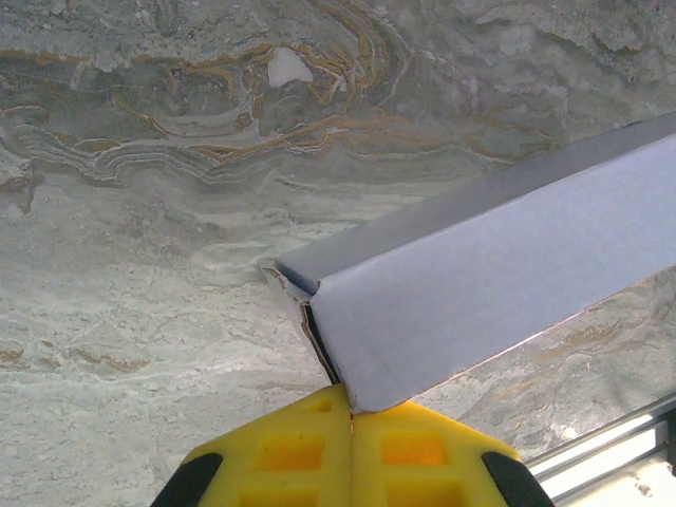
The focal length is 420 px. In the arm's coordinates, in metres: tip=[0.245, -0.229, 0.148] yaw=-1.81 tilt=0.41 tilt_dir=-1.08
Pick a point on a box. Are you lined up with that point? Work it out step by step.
Box: at (409, 298)
Where the gripper would land: (270, 278)
Gap right in the image ≈ 0.013 m
Gap up in the image ≈ 0.025 m, after correcting for the viewing angle (in raw pixels, the point is below the landing spot)
Image right, in the arm's axes = (cos(yaw), sin(yaw)) = (cos(-1.81), sin(-1.81)) = (-0.237, -0.972)
Image up, in the arm's axes = (-sin(yaw), cos(yaw)) = (0.972, -0.237)
Move = gap right × image right + gap up × image up = 0.013 × (-0.237, -0.972) + 0.025 × (0.972, -0.237) = (0.021, -0.019) m
Goal = tip + move = (0.245, -0.229) + (0.021, -0.019) = (0.266, -0.248) m
Distance to move = √(0.021² + (-0.019)²) = 0.028 m
Lined up (within 0.02 m)? 0.028 ≥ 0.02, so no
